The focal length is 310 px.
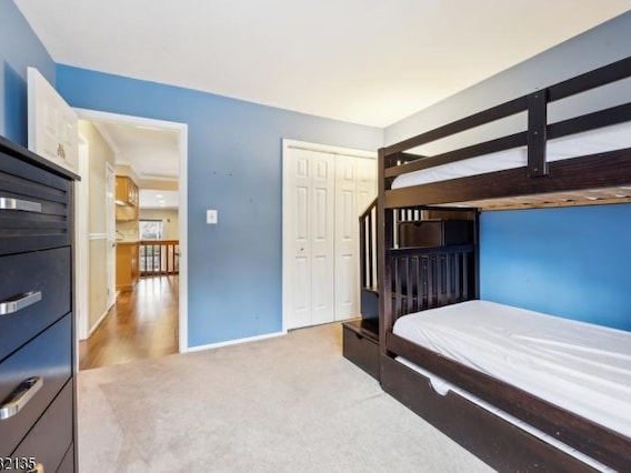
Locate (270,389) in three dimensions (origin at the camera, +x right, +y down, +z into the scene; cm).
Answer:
(-30, 104, 213)

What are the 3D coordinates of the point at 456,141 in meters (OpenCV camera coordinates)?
(1.34, -0.90, 2.88)

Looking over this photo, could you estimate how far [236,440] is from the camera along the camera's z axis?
162 cm

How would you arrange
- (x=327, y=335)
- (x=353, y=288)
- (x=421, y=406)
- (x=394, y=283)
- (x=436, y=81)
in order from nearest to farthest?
(x=421, y=406) → (x=394, y=283) → (x=436, y=81) → (x=327, y=335) → (x=353, y=288)

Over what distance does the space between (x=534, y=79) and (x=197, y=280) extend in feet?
10.5

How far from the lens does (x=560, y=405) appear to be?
114 cm

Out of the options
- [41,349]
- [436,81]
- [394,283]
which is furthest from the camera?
[436,81]

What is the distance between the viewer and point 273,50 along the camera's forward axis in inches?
88.2

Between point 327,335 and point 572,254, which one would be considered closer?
point 572,254

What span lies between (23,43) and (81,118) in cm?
64

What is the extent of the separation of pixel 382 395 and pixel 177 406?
129cm

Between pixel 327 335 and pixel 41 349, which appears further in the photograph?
pixel 327 335

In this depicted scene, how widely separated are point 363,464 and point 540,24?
270 cm

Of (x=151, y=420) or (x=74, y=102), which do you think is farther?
(x=74, y=102)

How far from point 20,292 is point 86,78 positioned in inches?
99.5

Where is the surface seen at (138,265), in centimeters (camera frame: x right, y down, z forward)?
(-419, 70, 758)

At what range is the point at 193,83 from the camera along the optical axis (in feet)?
9.05

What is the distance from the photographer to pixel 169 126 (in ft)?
9.08

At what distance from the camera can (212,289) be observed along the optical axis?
2.94 metres

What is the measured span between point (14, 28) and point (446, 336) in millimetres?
2992

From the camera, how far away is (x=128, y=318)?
4019 mm

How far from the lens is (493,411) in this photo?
139cm

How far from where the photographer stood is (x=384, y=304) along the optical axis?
2056 millimetres
